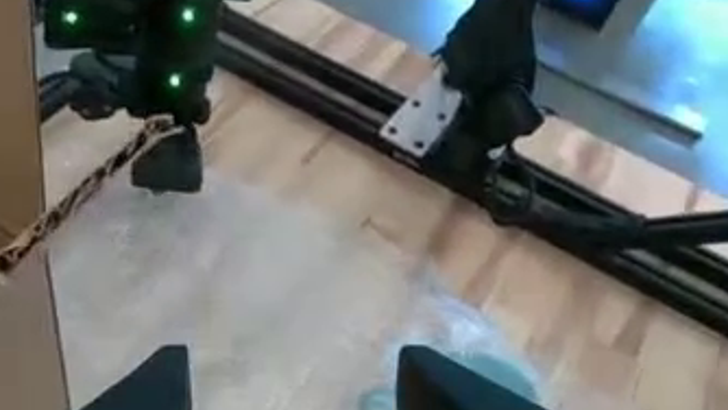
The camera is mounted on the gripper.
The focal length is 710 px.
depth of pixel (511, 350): 0.626 meters
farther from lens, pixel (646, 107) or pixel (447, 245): Pixel (646, 107)
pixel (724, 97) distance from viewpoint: 2.391 meters
